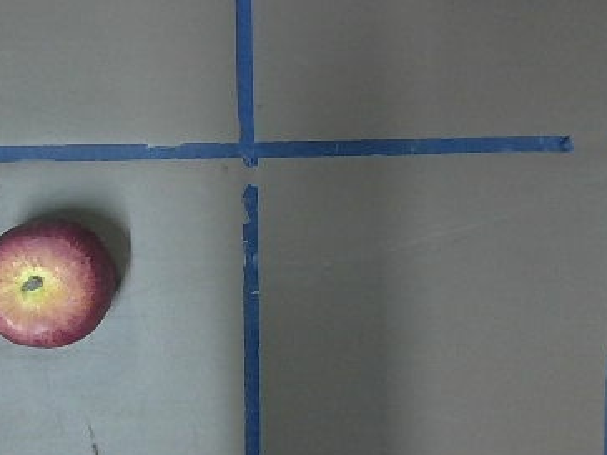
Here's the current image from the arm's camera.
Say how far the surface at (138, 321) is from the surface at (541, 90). 11.6 in.
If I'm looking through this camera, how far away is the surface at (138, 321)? 19.3 in.
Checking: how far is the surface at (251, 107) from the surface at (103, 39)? 3.9 in.
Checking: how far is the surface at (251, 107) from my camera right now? 18.8 in.
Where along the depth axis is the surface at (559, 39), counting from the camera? 19.6 in.
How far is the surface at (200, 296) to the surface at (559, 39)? 10.9 in.
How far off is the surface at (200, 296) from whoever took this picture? 19.4 in.
